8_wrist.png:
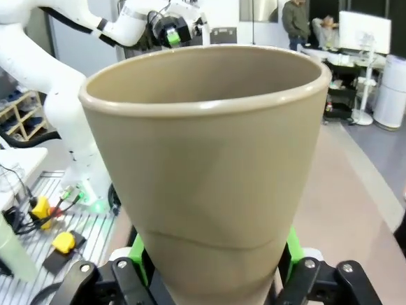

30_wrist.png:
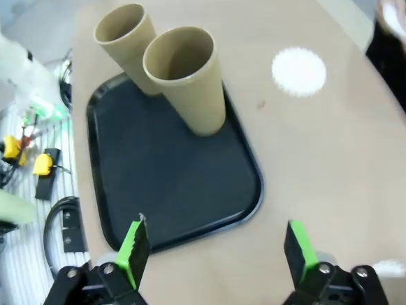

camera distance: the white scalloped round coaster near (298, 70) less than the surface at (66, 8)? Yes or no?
Yes.
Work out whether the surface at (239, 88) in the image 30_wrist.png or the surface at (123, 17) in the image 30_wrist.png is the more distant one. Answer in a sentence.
That's the surface at (239, 88) in the image 30_wrist.png.
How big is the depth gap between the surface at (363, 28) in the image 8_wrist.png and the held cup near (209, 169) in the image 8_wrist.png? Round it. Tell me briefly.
211 centimeters.
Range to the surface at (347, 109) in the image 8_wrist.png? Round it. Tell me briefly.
Approximately 256 centimeters.
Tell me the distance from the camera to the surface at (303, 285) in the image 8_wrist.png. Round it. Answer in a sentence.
Its depth is about 8 centimeters.
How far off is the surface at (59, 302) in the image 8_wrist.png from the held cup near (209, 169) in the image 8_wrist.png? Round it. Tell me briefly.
approx 8 centimeters
